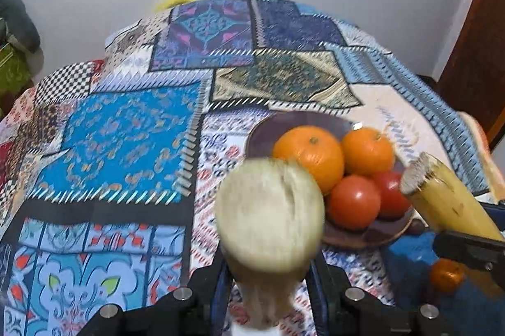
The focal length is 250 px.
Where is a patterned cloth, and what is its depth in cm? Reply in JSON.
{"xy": [151, 124], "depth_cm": 29.1}
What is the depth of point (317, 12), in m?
0.563
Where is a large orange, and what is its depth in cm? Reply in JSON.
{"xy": [314, 147], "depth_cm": 20.9}
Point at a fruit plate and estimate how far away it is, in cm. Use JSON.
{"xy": [382, 231], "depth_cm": 21.6}
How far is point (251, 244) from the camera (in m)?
0.075
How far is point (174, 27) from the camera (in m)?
0.424
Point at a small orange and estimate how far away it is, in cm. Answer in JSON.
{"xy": [446, 273], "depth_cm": 17.3}
